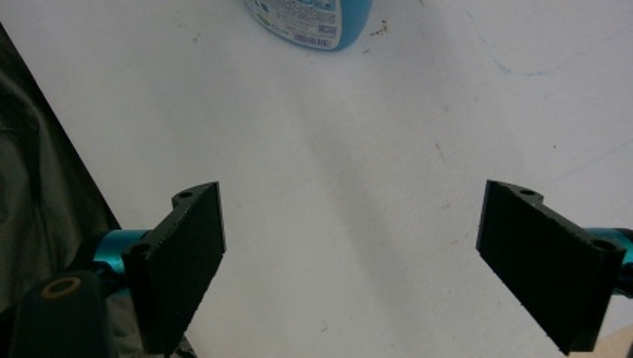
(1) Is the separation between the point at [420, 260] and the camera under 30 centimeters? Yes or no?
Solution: yes
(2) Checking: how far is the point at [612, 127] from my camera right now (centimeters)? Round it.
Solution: around 23 centimeters
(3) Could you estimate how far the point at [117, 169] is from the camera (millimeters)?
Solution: around 244 millimeters
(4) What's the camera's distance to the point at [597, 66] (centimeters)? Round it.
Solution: around 23 centimeters
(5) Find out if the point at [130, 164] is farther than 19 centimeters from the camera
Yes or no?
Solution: yes
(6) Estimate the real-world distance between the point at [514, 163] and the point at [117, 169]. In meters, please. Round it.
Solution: around 0.29 meters
